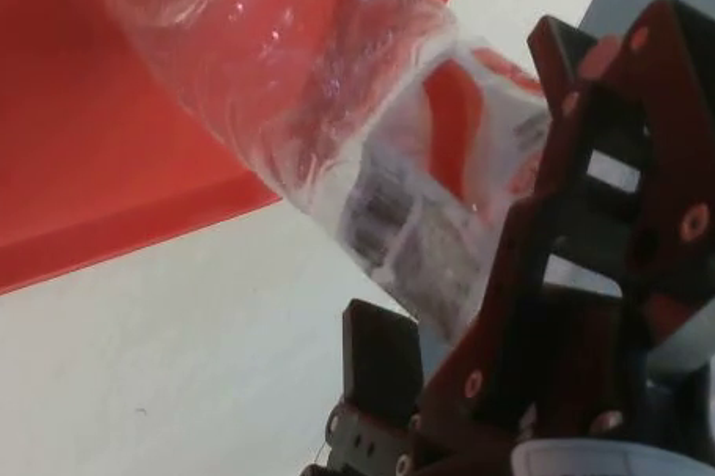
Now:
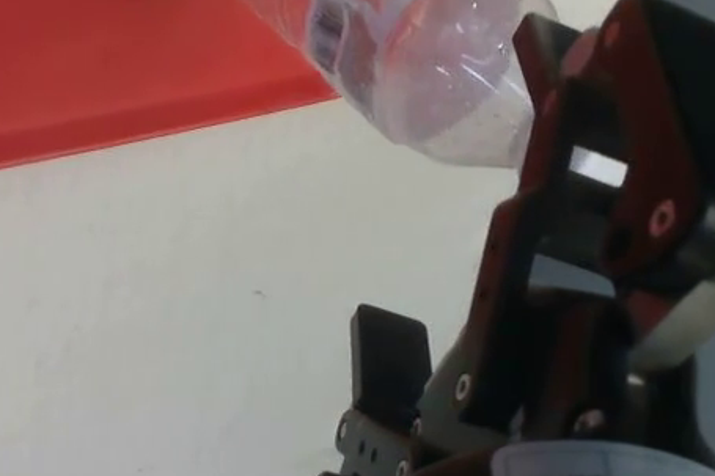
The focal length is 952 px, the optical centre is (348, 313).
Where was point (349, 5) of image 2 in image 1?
[427, 199]
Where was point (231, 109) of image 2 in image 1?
[150, 228]
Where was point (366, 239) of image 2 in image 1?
[263, 334]
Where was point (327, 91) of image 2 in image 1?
[258, 197]
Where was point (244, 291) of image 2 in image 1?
[126, 410]
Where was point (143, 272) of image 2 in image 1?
[12, 414]
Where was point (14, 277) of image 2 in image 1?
out of view
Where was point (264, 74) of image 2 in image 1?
[188, 181]
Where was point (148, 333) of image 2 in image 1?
out of view
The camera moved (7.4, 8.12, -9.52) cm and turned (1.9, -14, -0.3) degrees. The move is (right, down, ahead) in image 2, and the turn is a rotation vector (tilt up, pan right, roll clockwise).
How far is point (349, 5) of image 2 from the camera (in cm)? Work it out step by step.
Same point in image 1: (427, 199)
Lens distortion: small
With the camera's turn undone = (427, 199) rotated by (-1.9, 14, 0.3) degrees = (671, 227)
Parallax in x = 671 − 349 = 322 px
Pixels from centre = 671 − 348 = 323 px
Depth = (focal length × move right − pixels from centre × move ahead) ÷ parallax = (952 × 7.4 − 323 × (-9.52)) ÷ 322 = (7044.8 − (-3074.96)) ÷ 322 = 10119.76 ÷ 322 = 31.4 cm
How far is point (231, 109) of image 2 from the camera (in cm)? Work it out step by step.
Same point in image 1: (150, 228)
Lens distortion: small
With the camera's turn undone = (150, 228) rotated by (-1.9, 14, 0.3) degrees = (386, 261)
Parallax in x = 386 − 231 = 155 px
Pixels from centre = 386 − 348 = 38 px
Depth = (focal length × move right − pixels from centre × move ahead) ÷ parallax = (952 × 7.4 − 38 × (-9.52)) ÷ 155 = (7044.8 − (-361.76)) ÷ 155 = 7406.56 ÷ 155 = 47.8 cm
